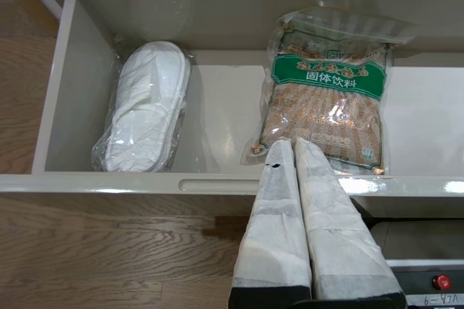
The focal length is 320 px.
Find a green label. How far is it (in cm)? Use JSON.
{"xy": [343, 77], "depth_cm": 53.5}
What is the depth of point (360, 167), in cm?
51.1
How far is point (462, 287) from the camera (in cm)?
62.5
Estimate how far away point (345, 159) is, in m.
0.508
